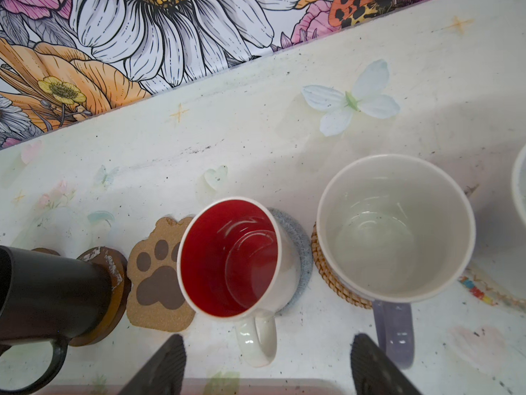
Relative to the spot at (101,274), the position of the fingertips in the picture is lower.
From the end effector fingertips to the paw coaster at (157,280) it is 227mm.
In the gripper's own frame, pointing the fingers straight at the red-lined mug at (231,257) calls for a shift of 40mm left and 69mm down.
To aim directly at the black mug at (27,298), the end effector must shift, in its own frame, down.
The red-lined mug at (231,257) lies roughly 162mm from the fingertips.
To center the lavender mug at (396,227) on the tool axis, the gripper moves 114mm right and 25mm down.
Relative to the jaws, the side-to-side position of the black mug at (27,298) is 210mm left.
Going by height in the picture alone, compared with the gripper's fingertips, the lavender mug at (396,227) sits higher.
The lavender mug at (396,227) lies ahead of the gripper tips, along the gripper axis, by 125mm.
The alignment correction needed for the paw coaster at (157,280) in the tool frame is 130mm left and 108mm down.
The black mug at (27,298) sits 208mm from the camera.
